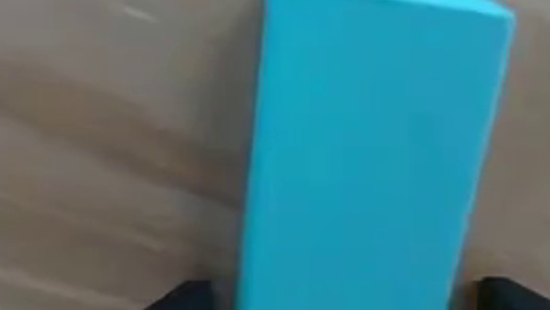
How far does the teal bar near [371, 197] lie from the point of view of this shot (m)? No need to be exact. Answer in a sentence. The z-distance from the camera to the teal bar near [371, 197] is 0.09 m.
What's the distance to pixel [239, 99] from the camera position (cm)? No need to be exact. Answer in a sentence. The camera sees pixel [239, 99] at a depth of 10 cm.
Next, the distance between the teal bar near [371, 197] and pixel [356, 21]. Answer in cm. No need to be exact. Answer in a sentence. The real-world distance between the teal bar near [371, 197] and pixel [356, 21] is approximately 2 cm.
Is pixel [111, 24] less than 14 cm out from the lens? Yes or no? Yes.
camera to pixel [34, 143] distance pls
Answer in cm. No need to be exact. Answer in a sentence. From where the picture was taken, pixel [34, 143] is about 10 cm away.
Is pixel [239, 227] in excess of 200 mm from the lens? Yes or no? No.
